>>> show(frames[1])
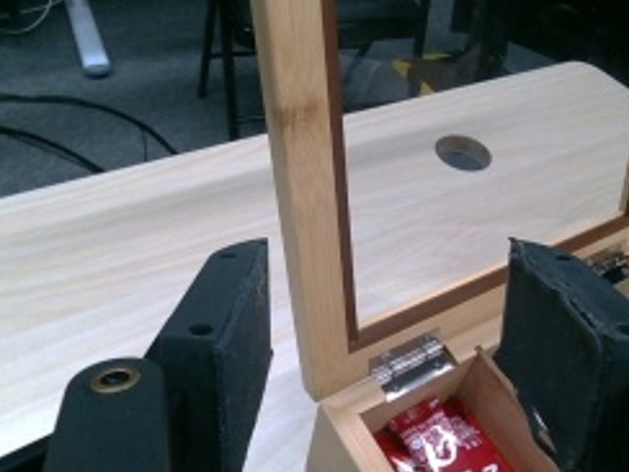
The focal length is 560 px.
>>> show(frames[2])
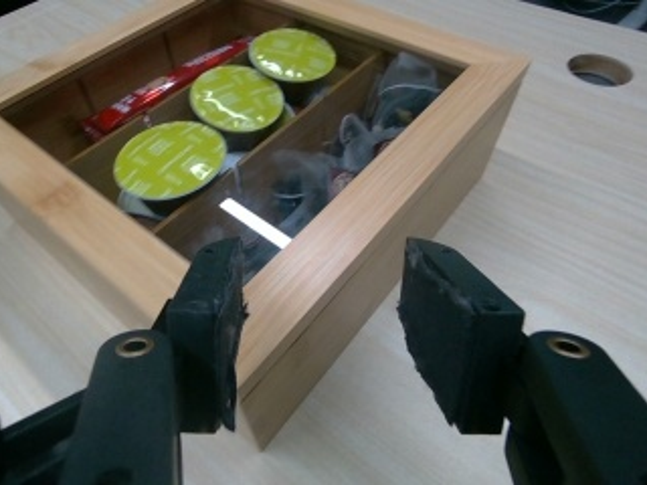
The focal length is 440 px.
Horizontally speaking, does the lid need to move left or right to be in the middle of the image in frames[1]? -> left
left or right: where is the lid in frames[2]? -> left
